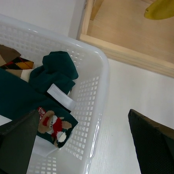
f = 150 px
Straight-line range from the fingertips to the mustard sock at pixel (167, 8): 10.1 inches.
